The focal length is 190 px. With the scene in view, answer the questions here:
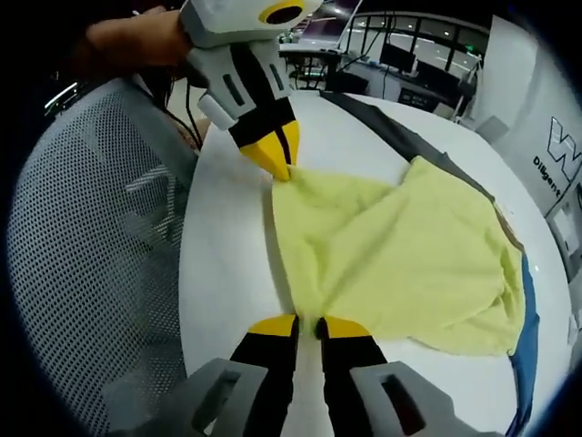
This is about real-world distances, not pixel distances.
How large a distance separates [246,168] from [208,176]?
4.6 cm

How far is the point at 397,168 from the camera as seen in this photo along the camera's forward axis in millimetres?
234

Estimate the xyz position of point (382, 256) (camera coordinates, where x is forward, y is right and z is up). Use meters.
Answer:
(0.148, 0.066, -0.023)

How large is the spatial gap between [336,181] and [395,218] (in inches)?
2.66

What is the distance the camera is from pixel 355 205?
0.575 ft

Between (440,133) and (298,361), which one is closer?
(298,361)

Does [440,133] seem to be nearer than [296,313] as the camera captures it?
No

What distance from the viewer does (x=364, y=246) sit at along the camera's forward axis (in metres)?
0.152

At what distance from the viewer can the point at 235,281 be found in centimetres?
13.3

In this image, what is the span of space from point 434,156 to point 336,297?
318mm

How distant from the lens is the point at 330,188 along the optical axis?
17.3 cm

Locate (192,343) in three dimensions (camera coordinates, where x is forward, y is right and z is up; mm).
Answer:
(101, -78, -82)

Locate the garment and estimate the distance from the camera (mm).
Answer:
(409, 264), 146 mm

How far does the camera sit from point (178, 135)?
0.613ft

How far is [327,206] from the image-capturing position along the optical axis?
0.172 m

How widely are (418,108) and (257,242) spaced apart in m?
2.363

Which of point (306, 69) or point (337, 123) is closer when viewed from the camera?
point (337, 123)

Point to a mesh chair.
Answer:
[91, 273]

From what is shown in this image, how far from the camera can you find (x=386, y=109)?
0.402 meters
